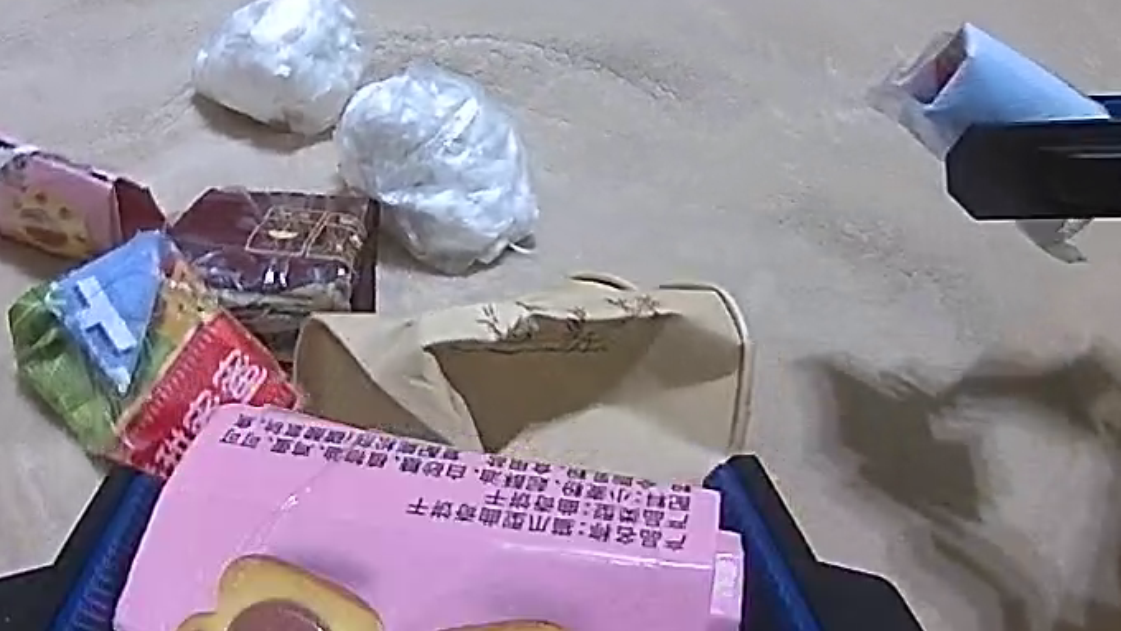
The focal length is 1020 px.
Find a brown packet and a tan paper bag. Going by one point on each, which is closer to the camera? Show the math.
Brown packet: at (281, 254), depth: about 26.2 cm
Tan paper bag: at (536, 361), depth: about 20.0 cm
Compare the depths: 20.0 < 26.2
Answer: tan paper bag
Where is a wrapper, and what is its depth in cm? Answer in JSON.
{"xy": [989, 89], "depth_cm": 17.8}
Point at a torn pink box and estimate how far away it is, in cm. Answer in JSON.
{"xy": [33, 196], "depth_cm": 26.1}
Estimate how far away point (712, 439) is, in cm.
21.1
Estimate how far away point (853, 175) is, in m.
0.336
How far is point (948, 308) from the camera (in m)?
0.286
